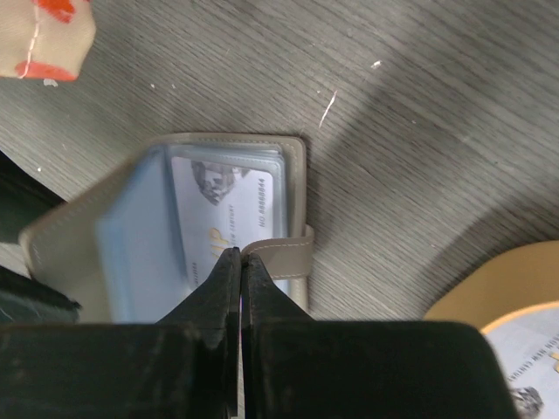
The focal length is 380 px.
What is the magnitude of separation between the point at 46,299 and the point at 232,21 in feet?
0.421

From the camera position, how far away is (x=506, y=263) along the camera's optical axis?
148 mm

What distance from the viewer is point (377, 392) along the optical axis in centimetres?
3.1

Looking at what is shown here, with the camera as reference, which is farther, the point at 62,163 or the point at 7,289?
the point at 62,163

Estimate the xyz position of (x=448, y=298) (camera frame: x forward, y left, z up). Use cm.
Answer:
(16.5, -7.1, -3.8)

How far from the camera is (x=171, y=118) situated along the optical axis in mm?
183

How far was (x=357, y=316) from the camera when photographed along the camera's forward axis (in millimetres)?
201

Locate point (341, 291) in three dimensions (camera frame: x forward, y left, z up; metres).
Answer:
(0.197, -0.032, -0.042)

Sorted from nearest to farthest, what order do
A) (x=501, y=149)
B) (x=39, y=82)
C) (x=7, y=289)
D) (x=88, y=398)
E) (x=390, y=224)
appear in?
(x=88, y=398) < (x=7, y=289) < (x=501, y=149) < (x=390, y=224) < (x=39, y=82)

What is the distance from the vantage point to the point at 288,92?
0.525 feet

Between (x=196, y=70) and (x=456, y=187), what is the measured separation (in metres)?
0.121

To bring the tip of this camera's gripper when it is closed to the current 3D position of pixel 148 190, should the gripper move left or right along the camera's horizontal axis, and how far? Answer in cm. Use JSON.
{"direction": "left", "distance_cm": 4.5}

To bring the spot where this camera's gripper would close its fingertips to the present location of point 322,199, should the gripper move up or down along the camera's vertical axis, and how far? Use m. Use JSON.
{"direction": "up", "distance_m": 0.025}

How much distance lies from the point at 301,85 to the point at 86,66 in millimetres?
113

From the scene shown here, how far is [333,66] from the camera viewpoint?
15.0 cm

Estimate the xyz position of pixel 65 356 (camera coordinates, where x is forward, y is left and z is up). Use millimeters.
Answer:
(31, 18, -13)

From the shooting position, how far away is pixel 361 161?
163 mm

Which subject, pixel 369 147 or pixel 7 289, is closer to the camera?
pixel 7 289

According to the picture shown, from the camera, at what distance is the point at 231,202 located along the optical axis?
0.607 feet

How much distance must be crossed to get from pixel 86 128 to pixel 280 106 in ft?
0.380

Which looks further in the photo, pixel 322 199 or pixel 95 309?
pixel 322 199

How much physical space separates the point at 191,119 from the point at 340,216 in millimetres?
84

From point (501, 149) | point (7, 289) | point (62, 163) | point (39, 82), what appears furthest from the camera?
point (62, 163)

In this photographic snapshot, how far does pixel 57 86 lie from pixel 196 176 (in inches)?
3.76

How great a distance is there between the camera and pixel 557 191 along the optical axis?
0.145 metres

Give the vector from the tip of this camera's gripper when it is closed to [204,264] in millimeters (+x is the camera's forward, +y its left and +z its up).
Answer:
(60, 27, -11)

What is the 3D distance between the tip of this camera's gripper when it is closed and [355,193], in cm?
6.0
